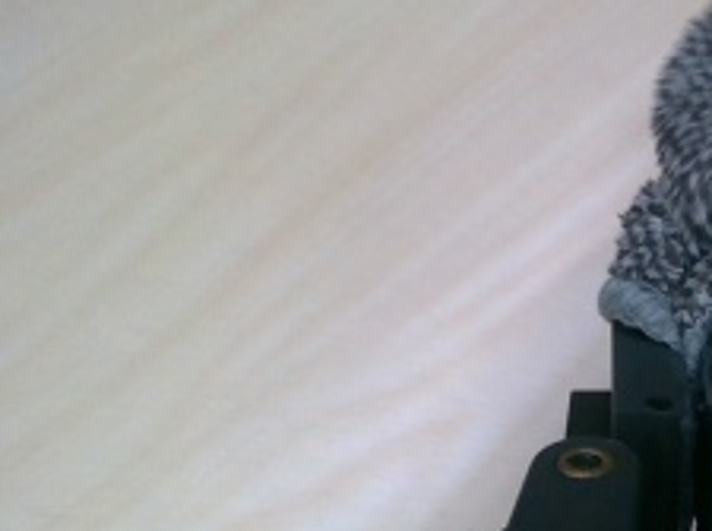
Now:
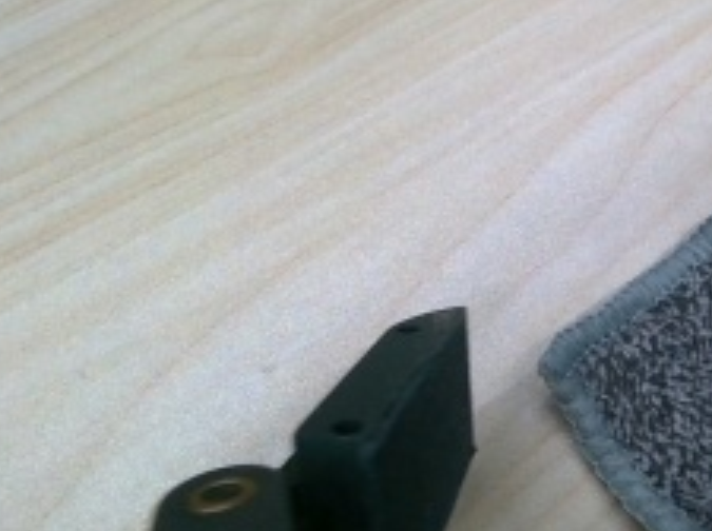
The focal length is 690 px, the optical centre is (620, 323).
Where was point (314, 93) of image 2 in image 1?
[201, 75]
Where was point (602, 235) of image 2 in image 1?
[350, 112]
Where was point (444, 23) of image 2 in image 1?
[272, 26]
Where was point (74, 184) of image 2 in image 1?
[79, 141]
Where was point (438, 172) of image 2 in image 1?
[264, 99]
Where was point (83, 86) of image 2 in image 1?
[84, 96]
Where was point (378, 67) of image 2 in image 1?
[235, 56]
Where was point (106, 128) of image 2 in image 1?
[95, 113]
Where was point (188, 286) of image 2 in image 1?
[134, 176]
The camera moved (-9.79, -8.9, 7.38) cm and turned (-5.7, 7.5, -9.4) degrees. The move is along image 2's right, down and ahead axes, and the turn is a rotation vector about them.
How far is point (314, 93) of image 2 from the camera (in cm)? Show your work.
In image 1: (201, 75)
Lens distortion: small
Without the rotation = (201, 75) rotated by (5.7, -7.5, 9.4) degrees = (101, -118)
Parallax in x = 101 - 314 = -213 px
Pixels from centre = 101 - 620 = -519 px
Depth = (focal length · move right - pixels from centre · move ahead) / parallax = (690 · (-9.79) - (-519) · 7.38) / (-213) = (-6755.1 - (-3830.22)) / (-213) = -2924.88 / (-213) = 13.7 cm
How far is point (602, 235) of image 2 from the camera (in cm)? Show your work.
In image 1: (350, 112)
Lens distortion: small
Without the rotation = (350, 112) rotated by (5.7, -7.5, 9.4) degrees = (275, -35)
Parallax in x = 275 - 602 = -327 px
Pixels from centre = 275 - 620 = -345 px
Depth = (focal length · move right - pixels from centre · move ahead) / parallax = (690 · (-9.79) - (-345) · 7.38) / (-327) = (-6755.1 - (-2546.1)) / (-327) = -4209 / (-327) = 12.9 cm
